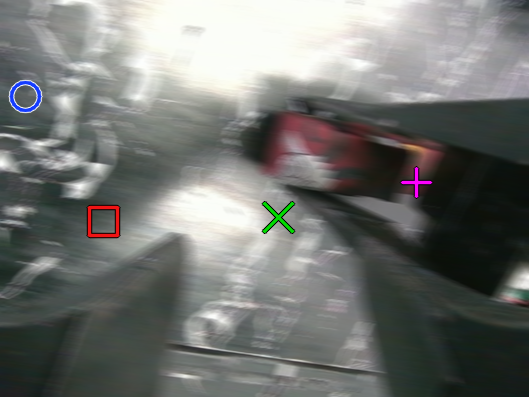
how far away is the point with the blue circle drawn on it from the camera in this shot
0.153 m.
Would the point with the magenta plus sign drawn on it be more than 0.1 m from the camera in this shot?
Yes.
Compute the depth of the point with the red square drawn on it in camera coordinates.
0.183 m.
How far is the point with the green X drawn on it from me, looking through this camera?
0.223 m.
